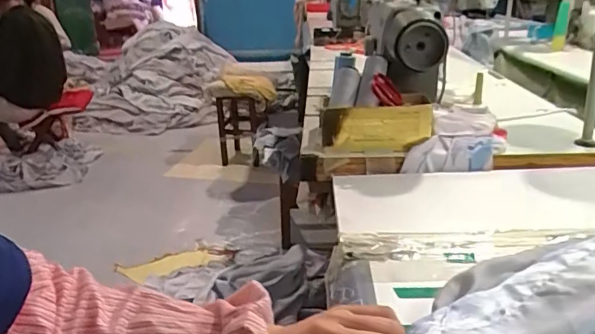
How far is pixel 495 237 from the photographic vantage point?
0.609 m

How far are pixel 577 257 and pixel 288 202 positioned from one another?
1668mm

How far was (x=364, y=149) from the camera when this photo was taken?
86.6 centimetres

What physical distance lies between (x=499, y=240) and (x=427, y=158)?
0.255m

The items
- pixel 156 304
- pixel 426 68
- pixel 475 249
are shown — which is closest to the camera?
pixel 156 304

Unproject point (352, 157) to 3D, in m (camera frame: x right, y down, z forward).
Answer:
(0.090, -0.016, 0.852)

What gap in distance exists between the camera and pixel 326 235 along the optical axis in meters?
2.283

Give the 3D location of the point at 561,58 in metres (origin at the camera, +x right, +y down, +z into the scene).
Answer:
(0.956, -0.392, 1.881)

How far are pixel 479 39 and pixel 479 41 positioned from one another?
13 millimetres

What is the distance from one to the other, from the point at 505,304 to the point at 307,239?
192.3 cm

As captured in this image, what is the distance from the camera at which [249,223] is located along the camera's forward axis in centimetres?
248.7

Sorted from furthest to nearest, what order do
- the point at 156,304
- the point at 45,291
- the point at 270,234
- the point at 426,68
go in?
the point at 270,234 > the point at 426,68 > the point at 156,304 > the point at 45,291

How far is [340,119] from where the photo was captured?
2.875 ft

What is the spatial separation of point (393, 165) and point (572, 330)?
1.483ft

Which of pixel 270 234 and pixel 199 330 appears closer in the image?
pixel 199 330

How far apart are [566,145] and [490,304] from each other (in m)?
0.558

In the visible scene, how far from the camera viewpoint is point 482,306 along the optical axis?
0.448 meters

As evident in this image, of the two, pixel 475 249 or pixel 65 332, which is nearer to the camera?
pixel 65 332

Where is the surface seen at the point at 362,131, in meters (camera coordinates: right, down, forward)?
(0.110, -0.060, 0.883)

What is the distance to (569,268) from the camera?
485 mm

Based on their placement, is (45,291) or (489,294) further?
(489,294)

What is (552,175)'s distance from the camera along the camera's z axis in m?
0.807

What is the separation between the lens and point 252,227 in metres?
2.453
